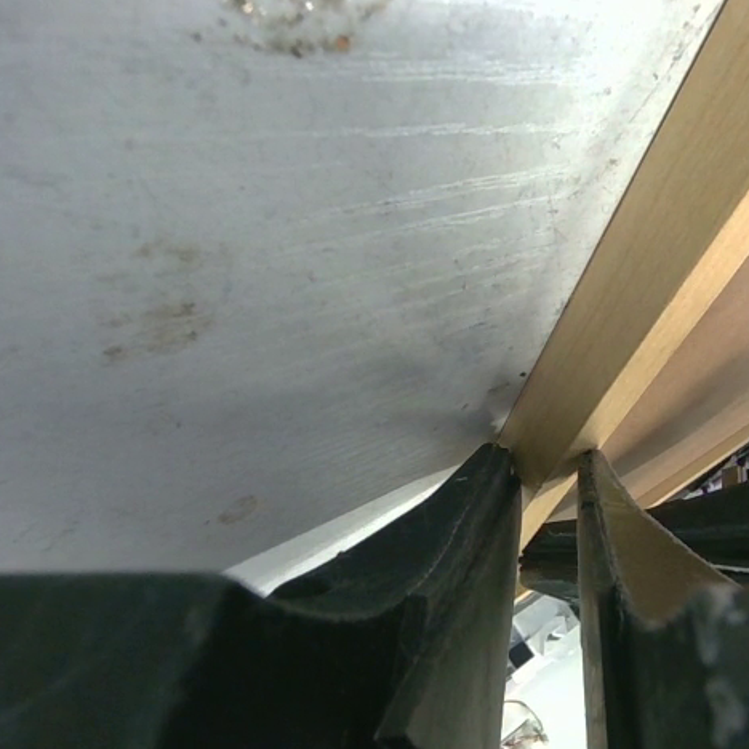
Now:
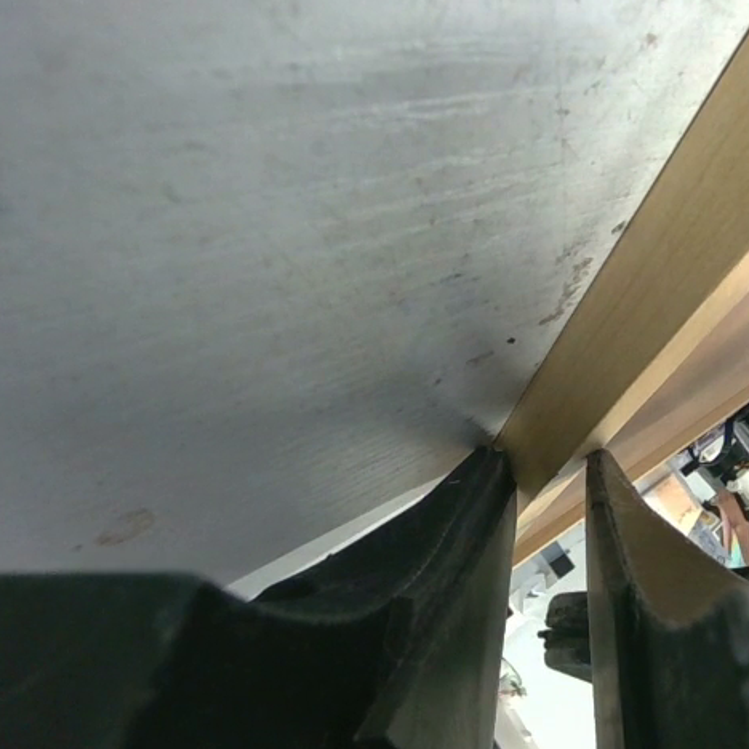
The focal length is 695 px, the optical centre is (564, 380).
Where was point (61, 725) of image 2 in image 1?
on the gripper
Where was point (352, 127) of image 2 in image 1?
[415, 231]
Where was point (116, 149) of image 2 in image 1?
[286, 253]
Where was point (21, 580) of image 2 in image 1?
on the gripper
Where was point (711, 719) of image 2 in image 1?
on the gripper
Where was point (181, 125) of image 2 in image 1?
[321, 237]
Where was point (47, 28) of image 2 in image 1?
[268, 197]
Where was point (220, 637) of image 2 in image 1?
on the gripper
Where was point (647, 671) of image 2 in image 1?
on the gripper
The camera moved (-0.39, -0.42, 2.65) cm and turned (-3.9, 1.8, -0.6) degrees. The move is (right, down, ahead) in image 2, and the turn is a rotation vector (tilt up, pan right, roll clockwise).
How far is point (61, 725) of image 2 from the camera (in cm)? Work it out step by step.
Match in image 1: it moves with the camera, so can't triangulate
Depth ≈ 2.9 cm
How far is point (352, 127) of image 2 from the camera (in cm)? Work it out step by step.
Match in image 1: (415, 231)
Lens distortion: small
Without the rotation = (415, 231) rotated by (3.9, -1.8, 0.6) degrees = (391, 178)
Shift in y = 178 - 127 = 51 px
Pixels from centre = 178 - 380 = -202 px
Depth = (focal length × move down - pixels from centre × move ahead) / shift = (695 × (-0.42) - (-202) × 2.65) / 51 = (-291.9 - (-535.3)) / 51 = 243.4 / 51 = 4.8 cm
